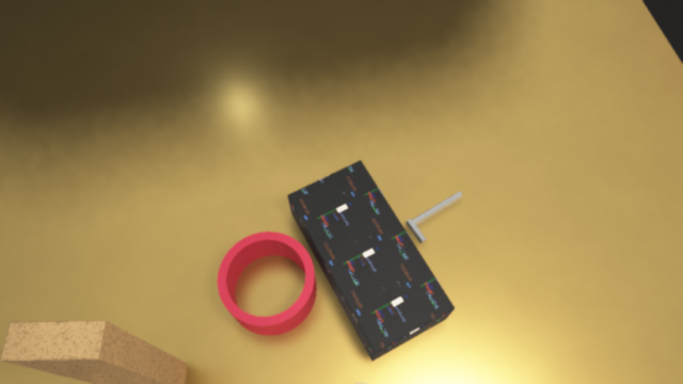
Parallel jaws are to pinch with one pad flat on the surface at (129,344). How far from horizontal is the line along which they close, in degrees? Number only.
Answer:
0
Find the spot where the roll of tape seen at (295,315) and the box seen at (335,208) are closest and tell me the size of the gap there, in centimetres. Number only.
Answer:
1
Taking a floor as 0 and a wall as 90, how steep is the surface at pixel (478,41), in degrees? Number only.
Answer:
0
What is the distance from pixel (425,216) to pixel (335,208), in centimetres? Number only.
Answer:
11
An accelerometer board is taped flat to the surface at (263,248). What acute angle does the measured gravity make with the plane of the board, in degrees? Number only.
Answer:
0
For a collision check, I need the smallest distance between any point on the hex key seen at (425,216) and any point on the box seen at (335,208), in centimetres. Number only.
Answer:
2
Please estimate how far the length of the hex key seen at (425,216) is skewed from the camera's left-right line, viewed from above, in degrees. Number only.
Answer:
32
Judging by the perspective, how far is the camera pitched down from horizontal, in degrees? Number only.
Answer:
64
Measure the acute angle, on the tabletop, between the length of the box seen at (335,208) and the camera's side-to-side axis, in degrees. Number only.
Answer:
62
